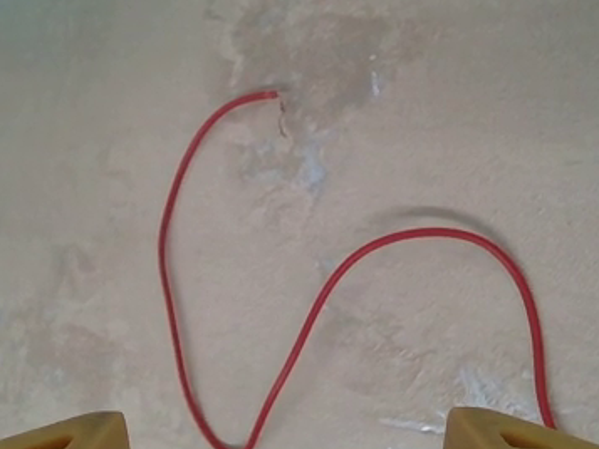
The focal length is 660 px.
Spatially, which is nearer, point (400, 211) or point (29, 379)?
point (400, 211)

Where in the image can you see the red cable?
(309,320)

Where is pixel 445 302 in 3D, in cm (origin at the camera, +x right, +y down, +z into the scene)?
(5.3, 2.8, 24.3)

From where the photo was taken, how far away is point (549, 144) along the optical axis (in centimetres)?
22.8

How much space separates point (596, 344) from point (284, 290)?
0.394 ft

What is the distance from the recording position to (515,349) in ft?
0.755

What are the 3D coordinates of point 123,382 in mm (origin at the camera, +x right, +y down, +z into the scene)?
(-86, 77, 323)

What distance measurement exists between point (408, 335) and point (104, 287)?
0.163 metres

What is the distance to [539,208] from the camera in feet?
0.751

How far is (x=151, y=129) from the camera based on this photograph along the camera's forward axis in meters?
0.324

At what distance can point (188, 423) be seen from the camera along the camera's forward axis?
0.301 metres

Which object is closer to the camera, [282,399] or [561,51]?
[561,51]

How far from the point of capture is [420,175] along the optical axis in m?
0.251

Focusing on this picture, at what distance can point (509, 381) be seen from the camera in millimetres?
230

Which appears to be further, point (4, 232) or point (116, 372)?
point (4, 232)

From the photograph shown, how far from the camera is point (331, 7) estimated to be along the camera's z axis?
276mm

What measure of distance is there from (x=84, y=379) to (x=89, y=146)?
121mm

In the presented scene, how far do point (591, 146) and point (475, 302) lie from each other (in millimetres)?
66
